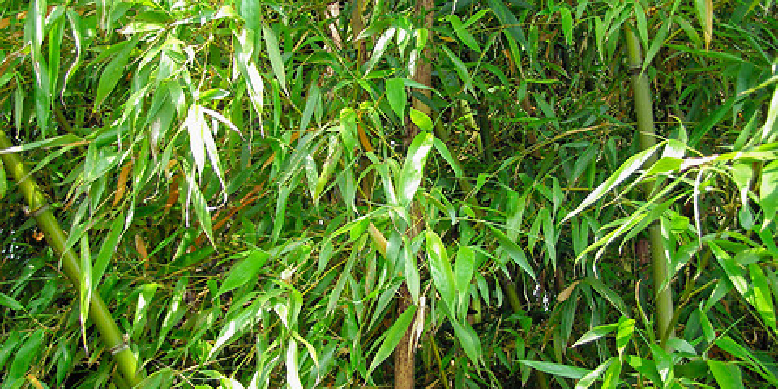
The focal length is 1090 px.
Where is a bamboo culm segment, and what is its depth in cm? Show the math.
Pixel: (650, 188)
Edges: (628, 23), (663, 344)
Span in pixels = sqrt((663 - 628)**2 + (344 - 23)**2) = 323 px
Real span ~ 62.4 cm
Distance = focal length * real span / span in pixels = 1090 * 62.4 / 323 = 210.6 cm
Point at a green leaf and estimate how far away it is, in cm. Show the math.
Pixel: (615, 179)
Edges: (563, 221), (663, 143)
Span in pixels = sqrt((663 - 563)**2 + (221 - 143)**2) = 127 px
Real span ~ 18.8 cm
Distance = focal length * real span / span in pixels = 1090 * 18.8 / 127 = 161.4 cm
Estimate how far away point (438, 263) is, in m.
1.734
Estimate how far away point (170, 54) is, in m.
1.793
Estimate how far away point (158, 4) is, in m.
1.895
